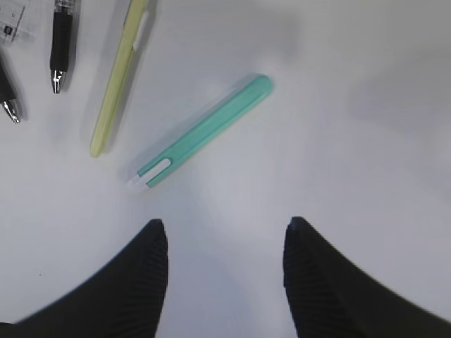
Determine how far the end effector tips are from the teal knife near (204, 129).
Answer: 0.137 meters.
